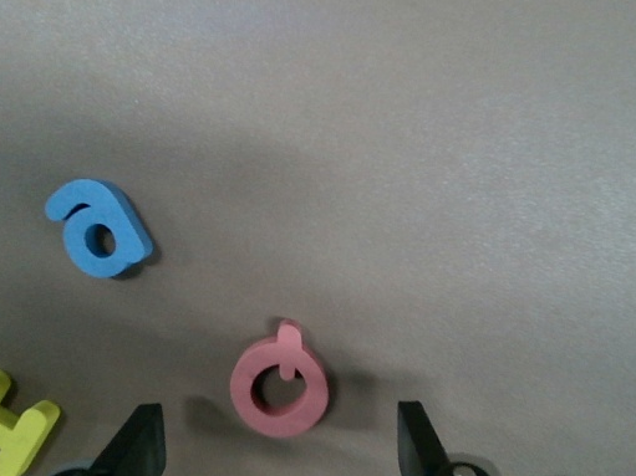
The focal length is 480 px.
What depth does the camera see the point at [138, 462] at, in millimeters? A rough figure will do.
I'd say 129 mm.

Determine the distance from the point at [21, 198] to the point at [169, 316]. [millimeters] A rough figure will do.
About 64 mm.

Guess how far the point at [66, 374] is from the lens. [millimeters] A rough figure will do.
Depth: 168 mm.

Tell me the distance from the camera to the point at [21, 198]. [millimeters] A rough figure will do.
I'd estimate 162 mm.

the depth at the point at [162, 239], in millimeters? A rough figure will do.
Roughly 162 mm from the viewpoint.

